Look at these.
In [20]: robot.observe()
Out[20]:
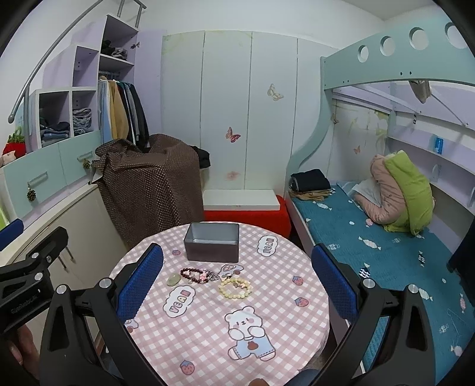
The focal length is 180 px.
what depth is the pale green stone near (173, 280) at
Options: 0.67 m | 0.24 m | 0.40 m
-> 0.40 m
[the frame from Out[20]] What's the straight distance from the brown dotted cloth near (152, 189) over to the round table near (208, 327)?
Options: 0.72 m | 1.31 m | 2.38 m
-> 0.72 m
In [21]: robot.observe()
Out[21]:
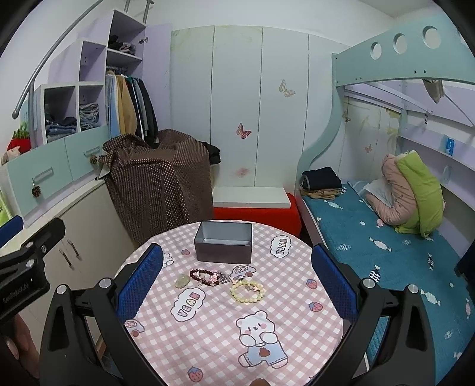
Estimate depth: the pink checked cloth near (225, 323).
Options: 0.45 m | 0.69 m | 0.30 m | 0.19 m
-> 0.30 m
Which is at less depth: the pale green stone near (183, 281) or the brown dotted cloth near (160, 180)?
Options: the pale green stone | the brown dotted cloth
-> the pale green stone
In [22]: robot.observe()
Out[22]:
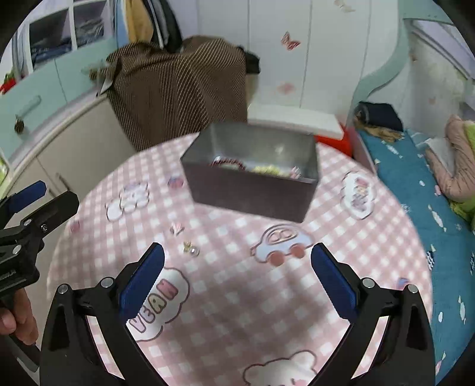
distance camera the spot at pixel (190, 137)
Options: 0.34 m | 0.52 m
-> 0.34 m
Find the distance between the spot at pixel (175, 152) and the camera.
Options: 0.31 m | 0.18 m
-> 0.31 m
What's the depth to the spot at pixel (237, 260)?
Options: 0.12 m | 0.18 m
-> 0.18 m
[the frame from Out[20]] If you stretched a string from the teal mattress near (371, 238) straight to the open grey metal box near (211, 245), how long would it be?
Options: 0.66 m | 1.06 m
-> 1.06 m
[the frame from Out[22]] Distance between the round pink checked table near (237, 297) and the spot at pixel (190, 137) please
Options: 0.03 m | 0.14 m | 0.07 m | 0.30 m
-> 0.30 m
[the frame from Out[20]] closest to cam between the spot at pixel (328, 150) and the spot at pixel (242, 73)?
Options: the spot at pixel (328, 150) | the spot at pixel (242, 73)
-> the spot at pixel (242, 73)
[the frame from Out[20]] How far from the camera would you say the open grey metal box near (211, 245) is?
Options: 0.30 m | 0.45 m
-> 0.45 m
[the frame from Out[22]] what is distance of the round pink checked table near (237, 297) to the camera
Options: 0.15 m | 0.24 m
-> 0.15 m
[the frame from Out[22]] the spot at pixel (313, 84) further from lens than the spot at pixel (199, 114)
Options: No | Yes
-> Yes
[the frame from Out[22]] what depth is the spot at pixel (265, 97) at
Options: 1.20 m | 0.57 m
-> 1.20 m
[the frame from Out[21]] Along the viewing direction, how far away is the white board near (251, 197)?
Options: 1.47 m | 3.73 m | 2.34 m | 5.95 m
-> 1.47 m
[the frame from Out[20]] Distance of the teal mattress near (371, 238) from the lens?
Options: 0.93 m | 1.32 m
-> 0.93 m
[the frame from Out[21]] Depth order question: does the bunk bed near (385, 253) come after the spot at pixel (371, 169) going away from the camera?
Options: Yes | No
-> No
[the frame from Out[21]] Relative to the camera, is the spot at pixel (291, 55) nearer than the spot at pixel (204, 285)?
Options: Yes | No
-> No
